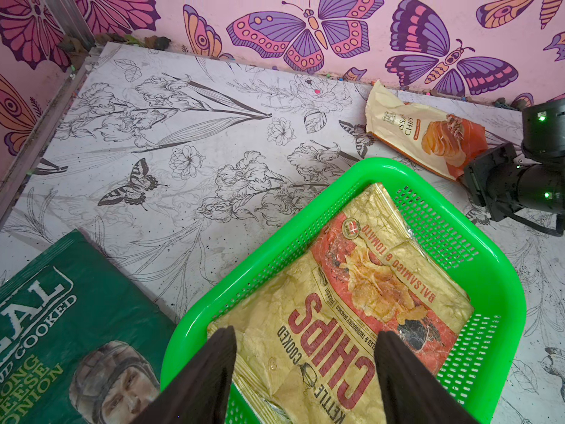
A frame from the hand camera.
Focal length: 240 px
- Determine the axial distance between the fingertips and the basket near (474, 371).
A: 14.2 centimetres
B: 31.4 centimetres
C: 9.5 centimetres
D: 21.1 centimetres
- C: 9.5 centimetres
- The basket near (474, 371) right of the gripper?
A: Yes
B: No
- A: Yes
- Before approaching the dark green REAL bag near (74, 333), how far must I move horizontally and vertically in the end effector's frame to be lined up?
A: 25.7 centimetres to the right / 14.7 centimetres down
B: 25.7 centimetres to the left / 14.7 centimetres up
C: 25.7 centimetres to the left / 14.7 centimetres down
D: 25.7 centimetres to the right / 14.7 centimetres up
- C: 25.7 centimetres to the left / 14.7 centimetres down
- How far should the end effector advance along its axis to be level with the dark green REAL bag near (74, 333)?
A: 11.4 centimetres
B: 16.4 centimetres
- A: 11.4 centimetres
